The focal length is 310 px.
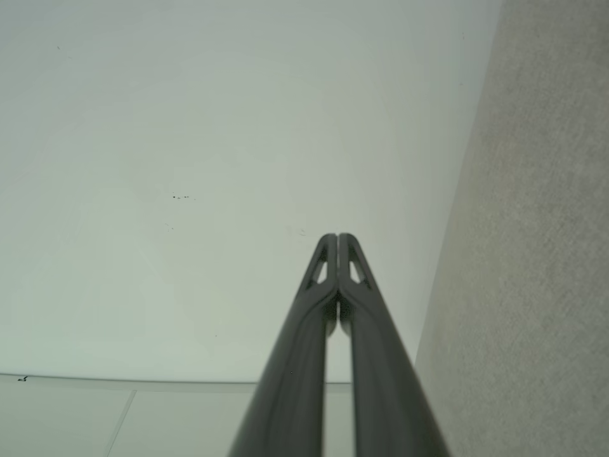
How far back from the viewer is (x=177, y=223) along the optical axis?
69.2 cm

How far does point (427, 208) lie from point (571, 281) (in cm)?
47.1

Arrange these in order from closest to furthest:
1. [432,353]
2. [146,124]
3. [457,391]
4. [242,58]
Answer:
1. [457,391]
2. [432,353]
3. [242,58]
4. [146,124]

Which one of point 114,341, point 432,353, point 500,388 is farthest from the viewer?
point 114,341

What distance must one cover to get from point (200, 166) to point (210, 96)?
13.5 centimetres

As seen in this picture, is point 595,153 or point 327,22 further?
point 327,22

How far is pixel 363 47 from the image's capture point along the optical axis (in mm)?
472

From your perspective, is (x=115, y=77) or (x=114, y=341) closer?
(x=115, y=77)

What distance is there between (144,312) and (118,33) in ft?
2.154

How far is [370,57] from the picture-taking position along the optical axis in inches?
18.81

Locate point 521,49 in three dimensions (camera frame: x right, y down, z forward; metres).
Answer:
(0.157, -0.131, 0.205)

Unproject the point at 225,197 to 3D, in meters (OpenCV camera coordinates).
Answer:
(-0.158, -0.062, 0.645)

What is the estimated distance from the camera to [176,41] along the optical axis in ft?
1.636

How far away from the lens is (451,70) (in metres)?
0.473

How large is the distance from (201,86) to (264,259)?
37.2 cm

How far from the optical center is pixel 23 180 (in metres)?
0.679

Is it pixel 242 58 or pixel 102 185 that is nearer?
pixel 242 58

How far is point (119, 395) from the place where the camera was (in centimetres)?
95.1

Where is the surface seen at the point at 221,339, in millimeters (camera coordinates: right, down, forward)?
(-231, 309, 890)

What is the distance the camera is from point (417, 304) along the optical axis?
76.0 centimetres

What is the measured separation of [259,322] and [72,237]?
0.484 metres

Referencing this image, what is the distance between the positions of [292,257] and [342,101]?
35.3 centimetres

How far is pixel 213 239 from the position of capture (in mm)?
704
